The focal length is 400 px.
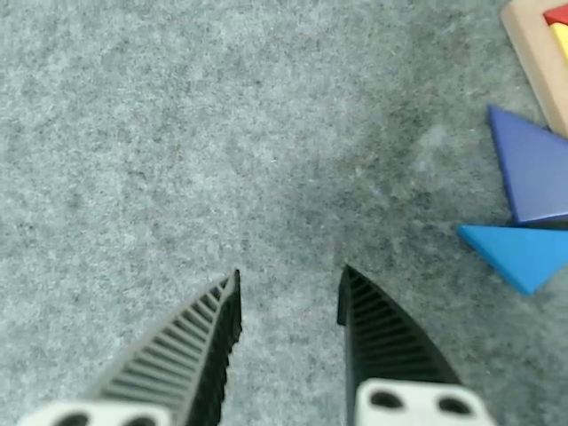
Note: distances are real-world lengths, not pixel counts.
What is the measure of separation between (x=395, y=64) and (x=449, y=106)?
0.082ft

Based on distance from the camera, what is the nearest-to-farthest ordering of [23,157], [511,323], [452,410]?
[452,410] → [511,323] → [23,157]

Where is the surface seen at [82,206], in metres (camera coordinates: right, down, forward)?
(-0.075, -0.001, 0.159)

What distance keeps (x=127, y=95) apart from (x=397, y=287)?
0.13 m

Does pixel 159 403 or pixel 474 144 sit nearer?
pixel 159 403

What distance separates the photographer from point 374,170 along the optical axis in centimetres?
14.8

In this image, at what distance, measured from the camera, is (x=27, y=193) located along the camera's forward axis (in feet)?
0.53

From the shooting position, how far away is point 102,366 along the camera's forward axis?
15.7 cm

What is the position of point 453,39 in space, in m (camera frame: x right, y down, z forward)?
(0.065, -0.061, 0.147)

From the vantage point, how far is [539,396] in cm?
13.9

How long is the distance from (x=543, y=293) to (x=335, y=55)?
4.41 inches

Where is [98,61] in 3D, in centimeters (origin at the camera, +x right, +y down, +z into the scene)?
(-7.0, -5.8, 16.1)

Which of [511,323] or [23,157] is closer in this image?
[511,323]

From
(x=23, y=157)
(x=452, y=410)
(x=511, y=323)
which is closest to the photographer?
(x=452, y=410)

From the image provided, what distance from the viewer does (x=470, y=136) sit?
5.69 inches

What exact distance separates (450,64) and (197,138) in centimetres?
9.7

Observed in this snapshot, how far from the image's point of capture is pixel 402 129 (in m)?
0.15

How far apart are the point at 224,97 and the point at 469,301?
11.6 cm

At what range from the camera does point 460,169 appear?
0.474 feet

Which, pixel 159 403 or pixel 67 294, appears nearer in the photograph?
pixel 159 403

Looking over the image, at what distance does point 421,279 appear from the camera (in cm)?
14.5

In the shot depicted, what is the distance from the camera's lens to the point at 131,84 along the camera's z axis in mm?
159

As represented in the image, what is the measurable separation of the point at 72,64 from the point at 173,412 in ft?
0.47
